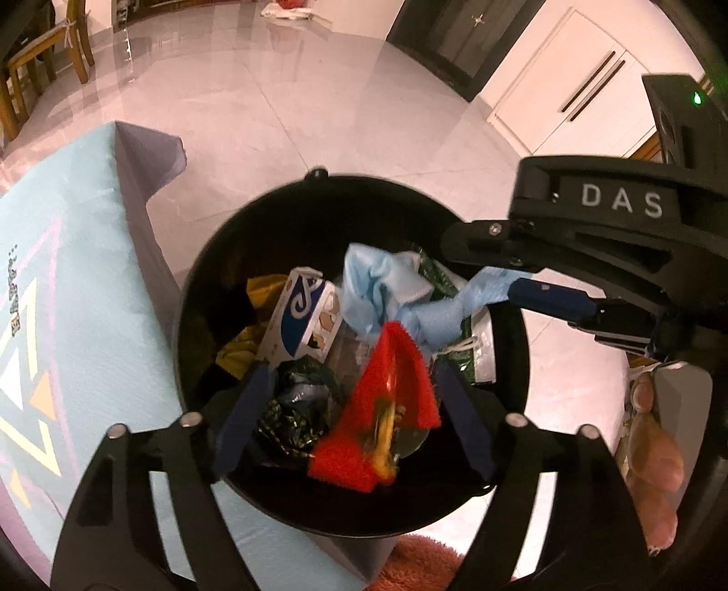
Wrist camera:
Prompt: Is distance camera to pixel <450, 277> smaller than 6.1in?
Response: Nope.

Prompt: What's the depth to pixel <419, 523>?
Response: 108mm.

